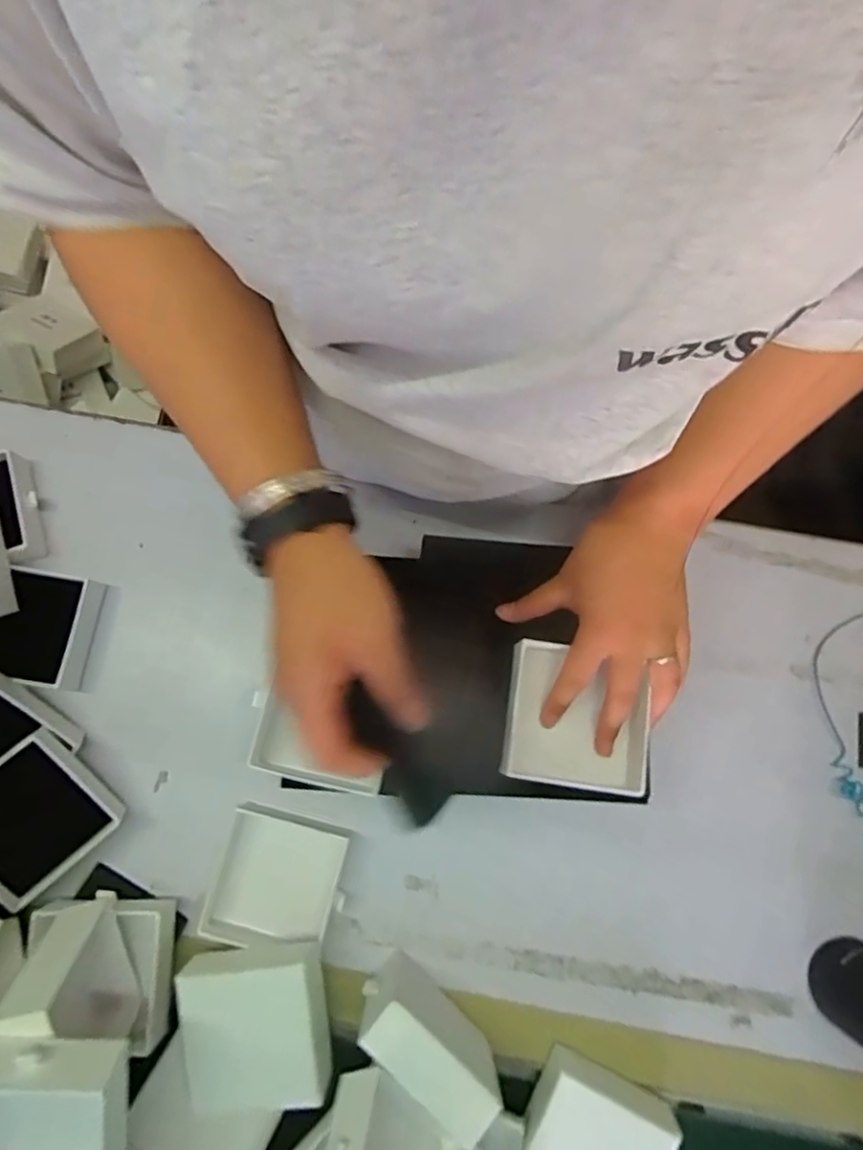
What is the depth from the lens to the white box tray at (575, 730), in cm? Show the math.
Opposite edges: (508, 708), (649, 728)
Physical size parallel to the image plane: about 9.6 cm
Size in the image = sqrt((649 - 508)^2 + (728 - 708)^2) = 142 px
Focal length: about 630 px
Distance from the camera = focal length * physical size / size in the image = 630 * 9.6 / 142 = 42.6 cm
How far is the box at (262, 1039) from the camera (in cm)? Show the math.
Opposite edges: (253, 946), (253, 1111)
Physical size parallel to the image plane: about 10.9 cm
Size in the image = 1111 - 946 = 165 px
Distance from the camera = focal length * physical size / size in the image = 630 * 10.9 / 165 = 41.6 cm
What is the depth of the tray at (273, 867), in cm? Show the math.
Opposite edges: (278, 813), (239, 946)
Physical size parallel to the image plane: about 10.1 cm
Size in the image = sqrt((278 - 239)^2 + (946 - 813)^2) = 139 px
Distance from the camera = focal length * physical size / size in the image = 630 * 10.1 / 139 = 45.8 cm
